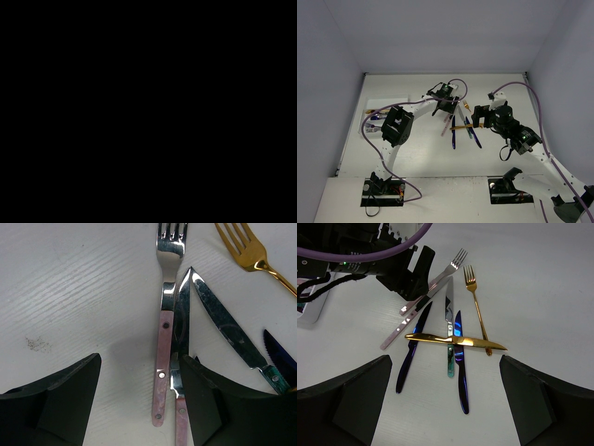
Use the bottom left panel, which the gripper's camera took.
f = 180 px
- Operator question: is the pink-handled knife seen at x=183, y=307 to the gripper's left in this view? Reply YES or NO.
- NO.
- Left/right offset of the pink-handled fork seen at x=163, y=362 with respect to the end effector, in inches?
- Right: 0.8 inches.
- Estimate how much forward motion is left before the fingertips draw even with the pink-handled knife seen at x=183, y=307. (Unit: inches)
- 1.4 inches.
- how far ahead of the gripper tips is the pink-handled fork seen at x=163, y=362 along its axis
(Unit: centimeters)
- 0.6 centimeters.
